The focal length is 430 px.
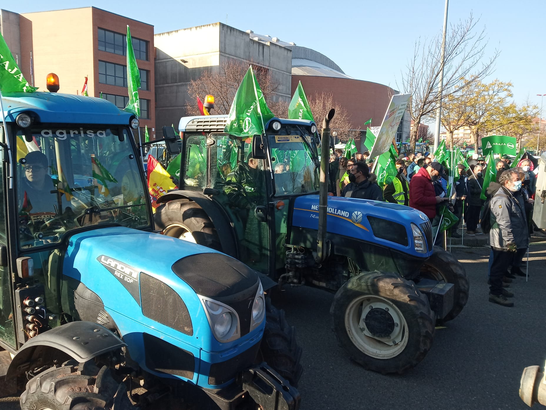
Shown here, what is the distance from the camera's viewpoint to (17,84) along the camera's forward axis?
336cm

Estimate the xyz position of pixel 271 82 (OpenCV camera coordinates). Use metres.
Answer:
(-0.14, -9.71, 34.15)

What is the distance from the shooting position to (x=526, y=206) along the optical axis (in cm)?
888

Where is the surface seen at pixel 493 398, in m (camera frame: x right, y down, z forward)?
(2.03, 1.79, 3.98)

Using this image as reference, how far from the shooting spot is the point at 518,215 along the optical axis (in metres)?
6.43

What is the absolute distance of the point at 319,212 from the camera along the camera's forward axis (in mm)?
4574

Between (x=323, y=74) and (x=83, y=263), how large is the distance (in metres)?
61.3

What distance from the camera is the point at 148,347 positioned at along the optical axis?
2.70m

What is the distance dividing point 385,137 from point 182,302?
5.99 m

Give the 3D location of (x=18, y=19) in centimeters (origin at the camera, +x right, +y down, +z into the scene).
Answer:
(-2250, -1635, 3753)

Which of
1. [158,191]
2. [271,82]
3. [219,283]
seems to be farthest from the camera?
[271,82]

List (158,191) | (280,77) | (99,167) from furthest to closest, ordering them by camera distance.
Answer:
(280,77) > (158,191) > (99,167)

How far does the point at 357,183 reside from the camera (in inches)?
260

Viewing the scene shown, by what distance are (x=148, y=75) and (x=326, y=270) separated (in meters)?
41.2

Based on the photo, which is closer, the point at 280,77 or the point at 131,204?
the point at 131,204

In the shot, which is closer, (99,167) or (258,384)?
(258,384)

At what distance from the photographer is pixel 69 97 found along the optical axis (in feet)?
10.9

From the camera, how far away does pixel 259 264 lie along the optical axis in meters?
5.52

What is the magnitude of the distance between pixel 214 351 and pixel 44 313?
54.9 inches

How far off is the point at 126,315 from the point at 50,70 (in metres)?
41.0

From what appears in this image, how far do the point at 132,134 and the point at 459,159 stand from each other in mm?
11940

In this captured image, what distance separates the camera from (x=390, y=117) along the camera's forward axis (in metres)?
7.68
